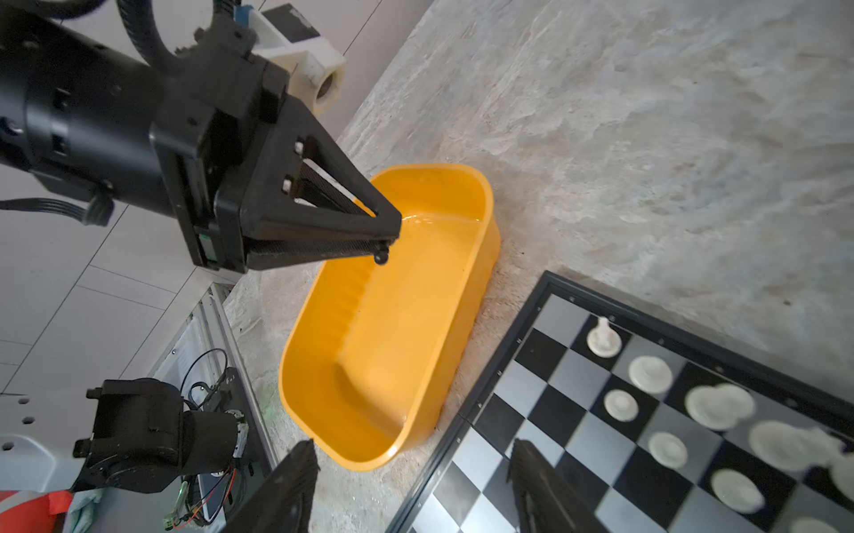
* **lateral and vertical TCP move to the white plastic chessmen at pixel x=736, y=491:** right: 16 cm, then down: 6 cm
* **fingers to the board at pixel x=541, y=389 forward along the approach axis:** 9 cm
* **lateral gap from the gripper to the board at pixel x=541, y=389:** right: 9 cm
* **forward reach from the jaw tips to the yellow tray at pixel x=380, y=332:** 21 cm
